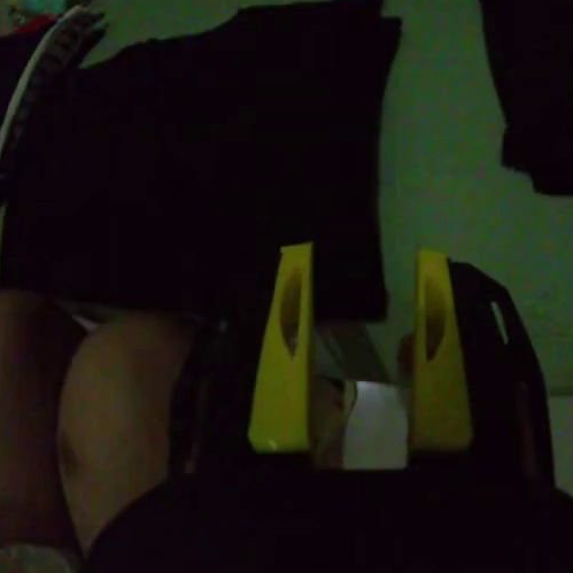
point (144, 173) depth estimate = 35 cm
viewer distance to point (342, 71) = 29 cm
point (370, 139) z-depth = 27 cm
depth at point (284, 200) = 28 cm
